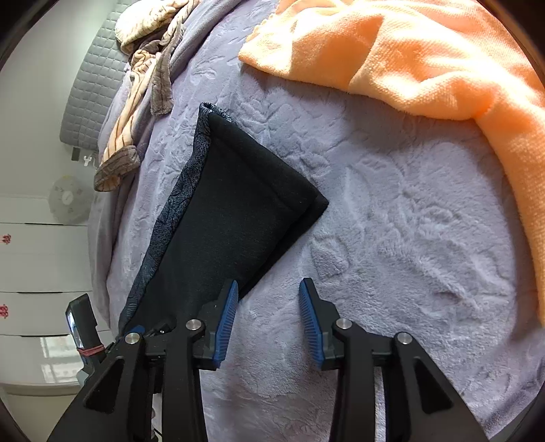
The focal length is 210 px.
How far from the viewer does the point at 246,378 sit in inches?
6.13

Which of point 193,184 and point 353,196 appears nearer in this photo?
point 353,196

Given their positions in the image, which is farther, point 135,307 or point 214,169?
point 135,307

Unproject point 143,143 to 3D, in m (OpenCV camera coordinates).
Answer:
(-0.245, -0.170, 0.341)

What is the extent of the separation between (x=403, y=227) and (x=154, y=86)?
0.387 m

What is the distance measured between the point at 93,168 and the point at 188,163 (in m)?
1.990

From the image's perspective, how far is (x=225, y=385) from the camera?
178 millimetres

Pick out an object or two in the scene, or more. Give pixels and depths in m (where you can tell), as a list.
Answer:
- orange towel [426, 58]
- pants [235, 211]: 0.169 m
- grey headboard [92, 102]

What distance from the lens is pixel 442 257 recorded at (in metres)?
0.070

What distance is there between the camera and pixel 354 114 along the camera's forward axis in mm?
110

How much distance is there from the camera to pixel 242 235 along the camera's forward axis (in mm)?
164

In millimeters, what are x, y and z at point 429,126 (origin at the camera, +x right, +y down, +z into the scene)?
(86, -54, 75)

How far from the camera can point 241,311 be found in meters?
0.166

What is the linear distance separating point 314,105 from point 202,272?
177mm

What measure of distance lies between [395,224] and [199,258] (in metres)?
0.173

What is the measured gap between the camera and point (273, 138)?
0.153 metres

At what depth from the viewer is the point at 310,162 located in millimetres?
132
